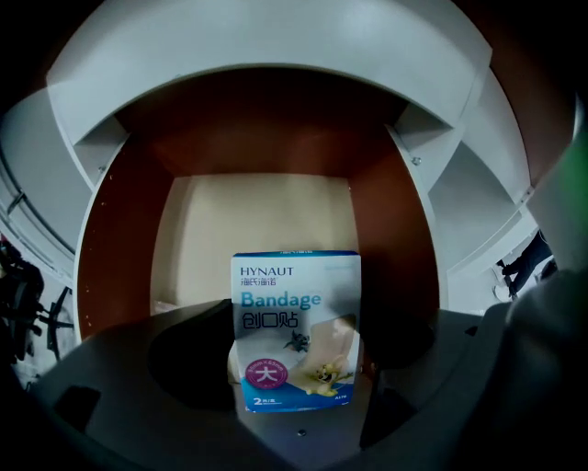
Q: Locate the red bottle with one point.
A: I can't spot any red bottle.
Q: Camera-to-spot at x=282, y=155 range? No need to be exact. Tell me briefly.
A: 0.16 m from the camera.
Q: Does the photo show a small blue-and-white bandage box? Return a boolean.
A: true
